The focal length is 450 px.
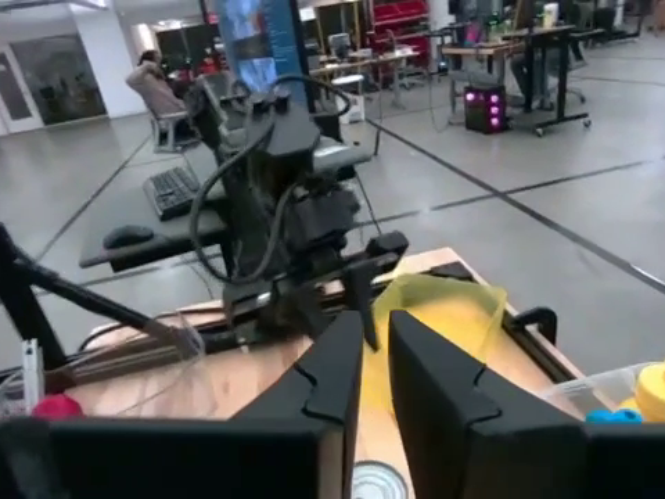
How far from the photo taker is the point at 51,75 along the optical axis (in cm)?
571.3

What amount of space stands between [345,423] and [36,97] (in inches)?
280.34

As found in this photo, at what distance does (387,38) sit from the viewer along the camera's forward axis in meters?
5.91

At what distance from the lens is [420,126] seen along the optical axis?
577.3cm

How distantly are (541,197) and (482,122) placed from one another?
85.99 inches

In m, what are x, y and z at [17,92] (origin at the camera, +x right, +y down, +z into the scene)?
(-4.007, -1.999, 5.698)

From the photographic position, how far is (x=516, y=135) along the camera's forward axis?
484.0 cm

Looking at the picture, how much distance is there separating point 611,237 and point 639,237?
0.14 metres

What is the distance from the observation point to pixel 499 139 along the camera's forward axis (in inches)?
187.98

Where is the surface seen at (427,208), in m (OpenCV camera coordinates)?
(0.723, -0.309, 3.430)

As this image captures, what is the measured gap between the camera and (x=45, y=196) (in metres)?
4.42

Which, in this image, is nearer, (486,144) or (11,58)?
(486,144)

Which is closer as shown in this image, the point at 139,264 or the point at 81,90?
the point at 139,264

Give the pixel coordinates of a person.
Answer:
[150, 85]

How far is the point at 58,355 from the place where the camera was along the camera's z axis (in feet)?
2.40

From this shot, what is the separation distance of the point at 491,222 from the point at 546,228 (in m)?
0.35

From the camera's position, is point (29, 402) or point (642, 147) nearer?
point (29, 402)

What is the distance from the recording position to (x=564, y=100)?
4839 millimetres
